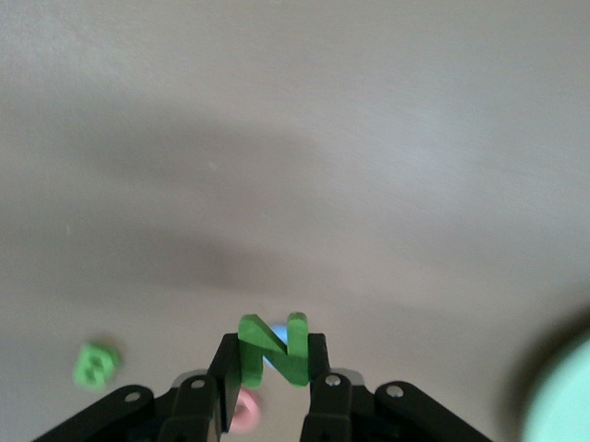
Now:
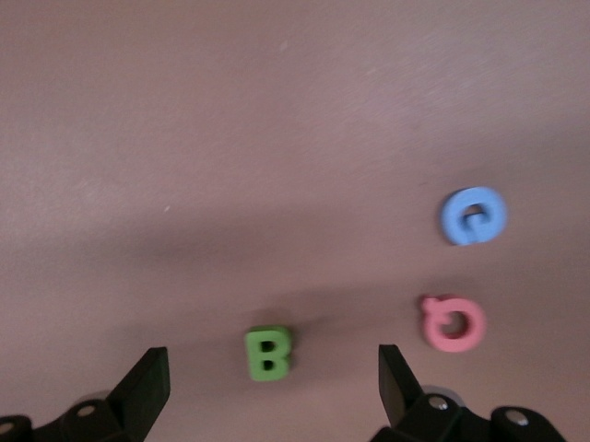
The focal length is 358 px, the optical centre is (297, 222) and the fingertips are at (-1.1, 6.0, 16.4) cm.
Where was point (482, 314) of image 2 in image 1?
[259, 406]
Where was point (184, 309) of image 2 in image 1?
[46, 305]
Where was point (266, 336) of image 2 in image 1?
[97, 353]
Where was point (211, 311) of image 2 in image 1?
[66, 316]
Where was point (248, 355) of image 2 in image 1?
[78, 360]
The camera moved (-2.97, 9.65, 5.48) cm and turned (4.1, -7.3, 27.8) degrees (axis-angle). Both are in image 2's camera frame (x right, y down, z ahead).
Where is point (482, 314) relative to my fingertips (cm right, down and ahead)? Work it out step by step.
In image 1: (259, 406)
Lens distortion: small
Corrected for the turn = (259, 406) rotated by (-4.1, 7.3, -27.8) degrees = (403, 426)
Parallax in y = 426 - 314 = 112 px
Pixels from centre = 426 - 222 = 204 px
Depth = (focal length × move down - pixels from centre × move ahead) / parallax = (358 × 9.65 - 204 × 5.48) / 112 = (3454.7 - 1117.92) / 112 = 2336.78 / 112 = 20.9 cm
Right of the camera ≈ 11.0 cm
Down from the camera ≈ 5.4 cm
Offset = (right, down, depth) - fingertips = (11.0, 5.4, 20.9) - (-1.1, 6.0, 16.4) = (12.1, -0.6, 4.5) cm
Between the fingers? no
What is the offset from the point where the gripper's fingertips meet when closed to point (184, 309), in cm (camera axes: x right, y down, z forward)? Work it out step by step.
In image 1: (46, 305)
Lens distortion: small
Corrected for the turn = (46, 305) rotated by (-4.1, 7.3, -27.8) degrees = (170, 419)
Parallax in y = 419 - 309 = 110 px
Pixels from centre = 419 - 222 = 197 px
Depth = (focal length × move down - pixels from centre × move ahead) / parallax = (358 × 9.65 - 197 × 5.48) / 110 = (3454.7 - 1079.56) / 110 = 2375.14 / 110 = 21.6 cm
Right of the camera = (x - centre x) × depth / focal length = (184 - 297) × 21.6 / 358 = -6.8 cm
Down from the camera = (y - centre y) × depth / focal length = (309 - 222) × 21.6 / 358 = 5.2 cm
Offset = (right, down, depth) - fingertips = (-6.8, 5.2, 21.6) - (-1.1, 6.0, 16.4) = (-5.7, -0.8, 5.2) cm
Between the fingers? no
